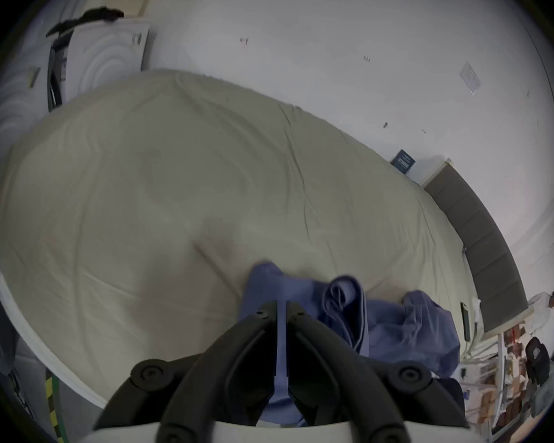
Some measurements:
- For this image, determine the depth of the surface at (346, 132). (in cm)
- 99.6 cm or so.
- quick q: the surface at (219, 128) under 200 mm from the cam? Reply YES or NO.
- NO
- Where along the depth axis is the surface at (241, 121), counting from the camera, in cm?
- Roughly 43.5 cm.
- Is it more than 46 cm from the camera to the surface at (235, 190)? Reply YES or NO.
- NO
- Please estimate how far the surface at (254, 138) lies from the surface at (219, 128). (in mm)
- Roughly 87 mm in a straight line.
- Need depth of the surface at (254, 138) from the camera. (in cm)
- Its depth is about 39.6 cm.
